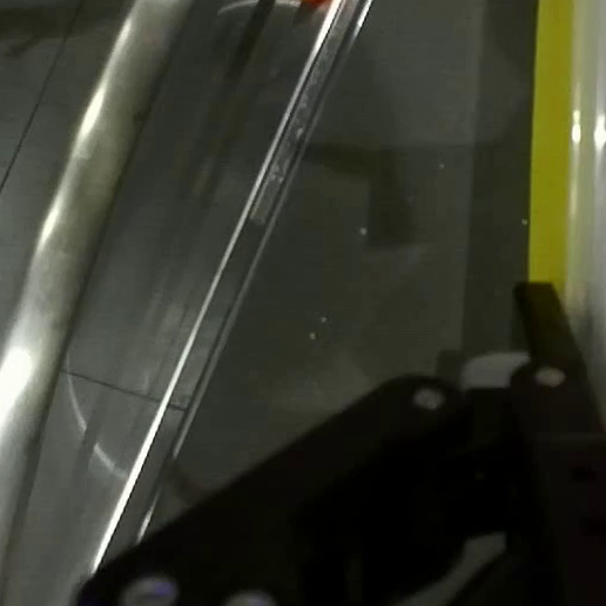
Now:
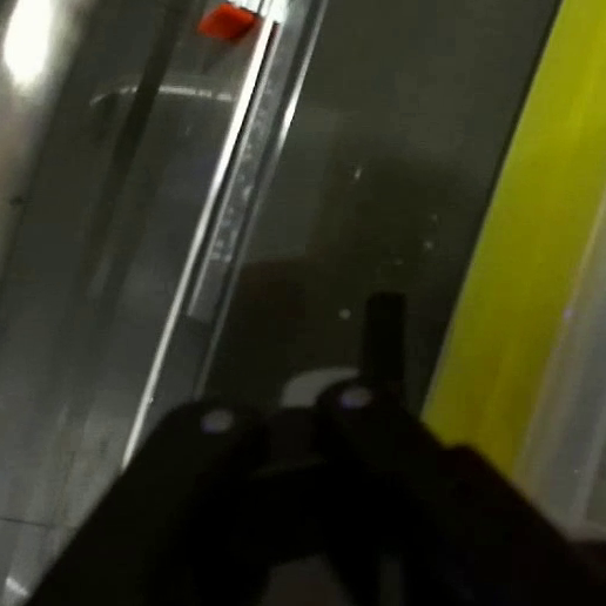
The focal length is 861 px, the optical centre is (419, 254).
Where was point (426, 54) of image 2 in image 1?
[452, 38]
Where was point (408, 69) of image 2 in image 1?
[435, 49]
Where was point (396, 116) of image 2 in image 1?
[421, 85]
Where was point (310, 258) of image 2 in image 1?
[342, 188]
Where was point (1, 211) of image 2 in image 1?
[125, 126]
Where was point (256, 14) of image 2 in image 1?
out of view
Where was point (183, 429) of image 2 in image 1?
on the gripper
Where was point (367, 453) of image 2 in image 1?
on the gripper
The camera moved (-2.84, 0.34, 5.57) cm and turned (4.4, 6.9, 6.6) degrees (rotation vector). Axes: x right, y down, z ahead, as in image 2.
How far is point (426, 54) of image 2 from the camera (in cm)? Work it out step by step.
Same point in image 1: (452, 38)
Lens distortion: small
With the camera's turn undone = (452, 38) rotated by (-4.4, -6.9, -6.6) degrees = (328, 110)
Shift in x = 328 - 426 = -98 px
Pixels from centre = 328 - 419 = -91 px
Depth = (focal length * move right - pixels from centre * move ahead) / shift = (861 * (-2.84) - (-91) * 5.57) / (-98) = (-2445.24 - (-506.87)) / (-98) = -1938.37 / (-98) = 19.8 cm
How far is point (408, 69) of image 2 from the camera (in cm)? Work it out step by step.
Same point in image 1: (435, 49)
Lens distortion: small
With the camera's turn undone = (435, 49) rotated by (-4.4, -6.9, -6.6) degrees = (312, 122)
Shift in x = 312 - 408 = -96 px
Pixels from centre = 312 - 419 = -107 px
Depth = (focal length * move right - pixels from centre * move ahead) / shift = (861 * (-2.84) - (-107) * 5.57) / (-96) = (-2445.24 - (-595.99)) / (-96) = -1849.25 / (-96) = 19.3 cm
